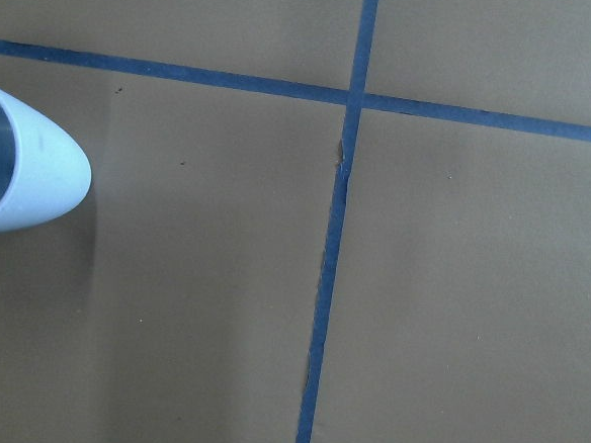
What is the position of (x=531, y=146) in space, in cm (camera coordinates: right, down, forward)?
(16.2, -5.2, 32.1)

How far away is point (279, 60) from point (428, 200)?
14.0 cm

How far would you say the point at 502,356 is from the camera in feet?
1.07

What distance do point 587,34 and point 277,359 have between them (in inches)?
12.15

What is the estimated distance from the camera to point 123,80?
319mm

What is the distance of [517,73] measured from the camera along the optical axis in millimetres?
319

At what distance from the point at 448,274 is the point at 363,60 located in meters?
0.16

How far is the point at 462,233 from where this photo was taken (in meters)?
0.32

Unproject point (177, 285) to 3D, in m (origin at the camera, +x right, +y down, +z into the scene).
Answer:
(-0.081, 0.044, 0.323)

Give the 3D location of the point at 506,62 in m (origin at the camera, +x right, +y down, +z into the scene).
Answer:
(0.144, -0.109, 0.319)

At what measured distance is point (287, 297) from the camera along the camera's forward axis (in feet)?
1.06

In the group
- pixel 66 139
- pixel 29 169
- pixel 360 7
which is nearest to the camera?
pixel 29 169

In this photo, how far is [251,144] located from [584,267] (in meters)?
0.25

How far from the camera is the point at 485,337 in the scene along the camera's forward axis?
1.065 feet

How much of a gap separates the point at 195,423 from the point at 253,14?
284mm

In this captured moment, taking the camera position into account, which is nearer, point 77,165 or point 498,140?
point 77,165

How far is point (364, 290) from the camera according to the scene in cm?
32.4

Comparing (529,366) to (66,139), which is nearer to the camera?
(66,139)

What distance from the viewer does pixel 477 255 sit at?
12.72 inches

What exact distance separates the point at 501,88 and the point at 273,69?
0.16 metres

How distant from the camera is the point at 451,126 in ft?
1.05

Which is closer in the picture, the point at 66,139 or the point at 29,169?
the point at 29,169

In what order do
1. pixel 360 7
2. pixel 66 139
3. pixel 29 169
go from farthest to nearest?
1. pixel 360 7
2. pixel 66 139
3. pixel 29 169
